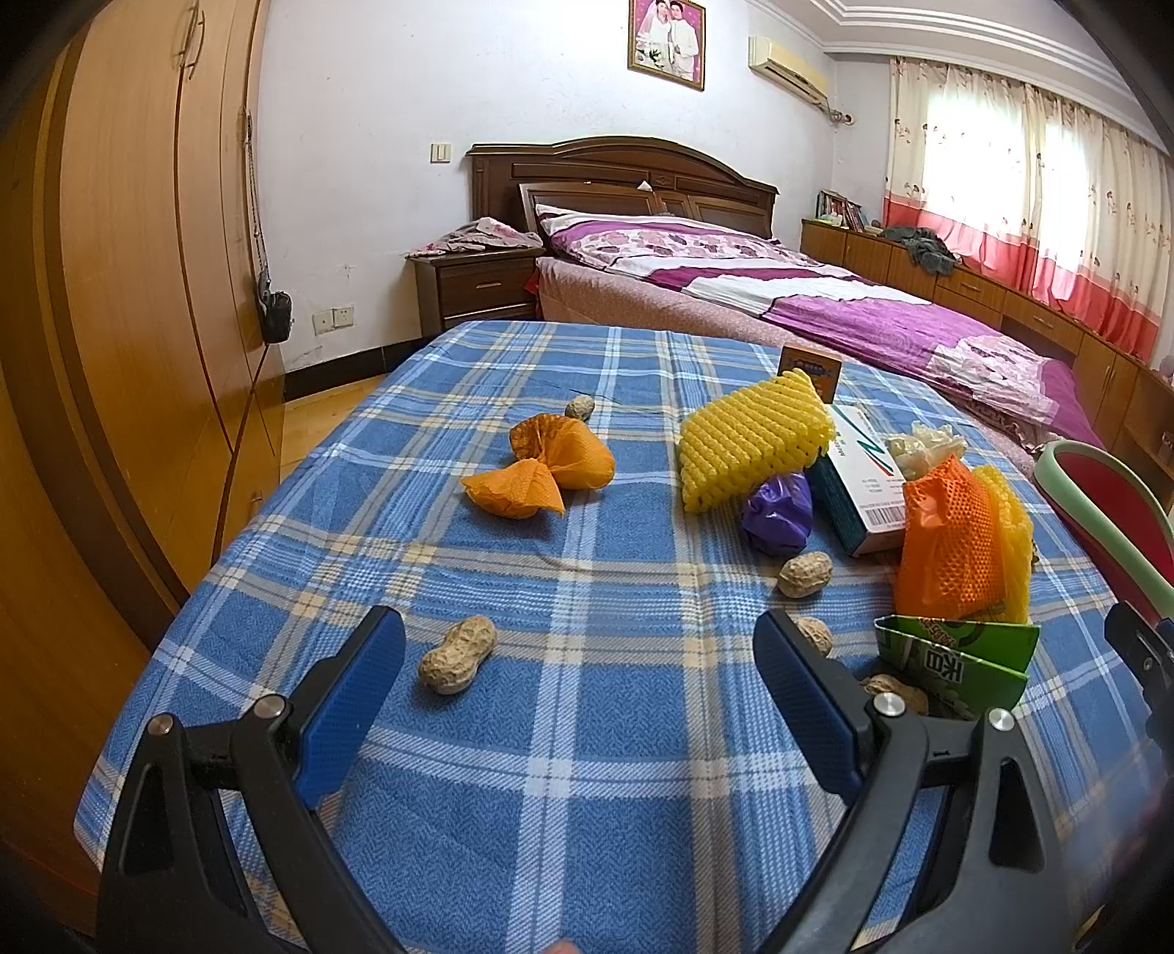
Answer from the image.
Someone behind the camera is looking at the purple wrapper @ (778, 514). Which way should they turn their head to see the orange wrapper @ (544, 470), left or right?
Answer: Left
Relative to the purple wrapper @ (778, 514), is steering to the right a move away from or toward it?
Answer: Toward
